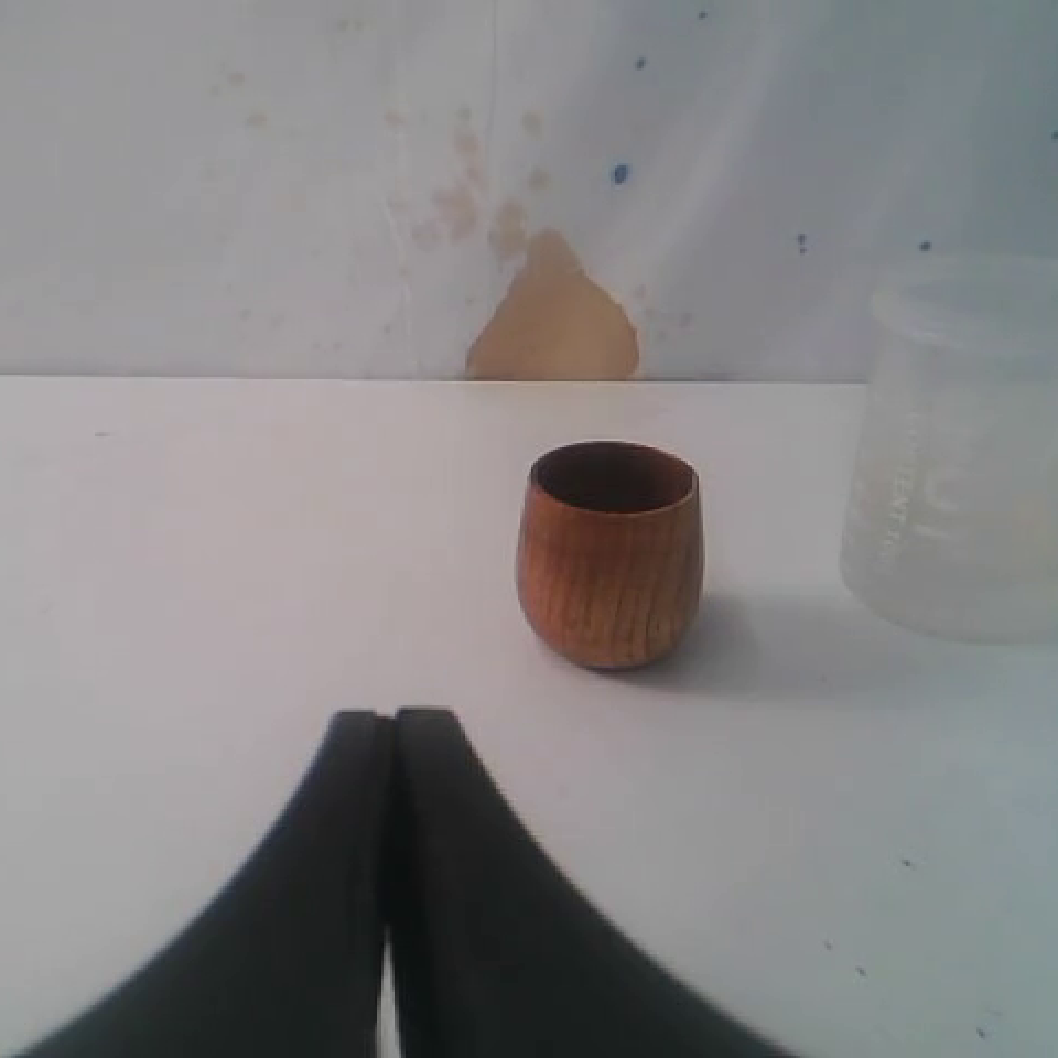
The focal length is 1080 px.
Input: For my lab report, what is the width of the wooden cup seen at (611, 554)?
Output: 74 millimeters
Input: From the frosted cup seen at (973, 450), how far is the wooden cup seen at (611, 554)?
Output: 153 millimeters
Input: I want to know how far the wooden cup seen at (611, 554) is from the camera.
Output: 414 millimeters
